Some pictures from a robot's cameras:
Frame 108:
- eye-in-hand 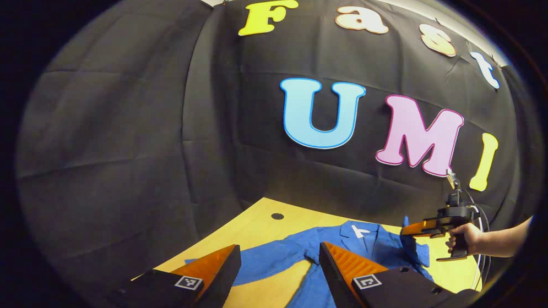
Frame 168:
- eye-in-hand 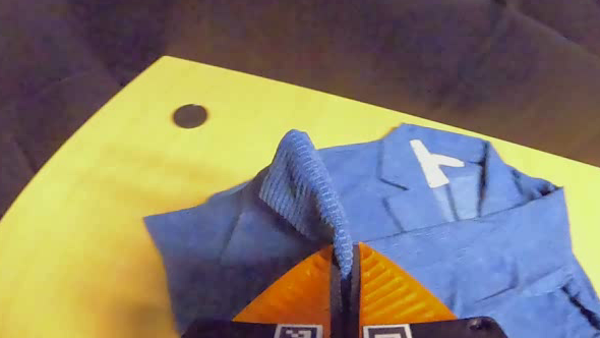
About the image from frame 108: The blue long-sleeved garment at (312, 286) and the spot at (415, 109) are 71 cm apart.
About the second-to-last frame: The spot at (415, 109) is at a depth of 46 cm.
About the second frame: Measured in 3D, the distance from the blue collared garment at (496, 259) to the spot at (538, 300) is 9 cm.
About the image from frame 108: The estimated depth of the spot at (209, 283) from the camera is 6 cm.
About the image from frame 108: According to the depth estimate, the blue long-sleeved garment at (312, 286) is 29 cm from the camera.
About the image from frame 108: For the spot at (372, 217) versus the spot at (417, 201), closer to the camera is the spot at (417, 201).
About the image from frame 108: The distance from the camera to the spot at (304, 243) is 48 cm.
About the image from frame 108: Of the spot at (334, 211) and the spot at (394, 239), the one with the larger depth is the spot at (334, 211).
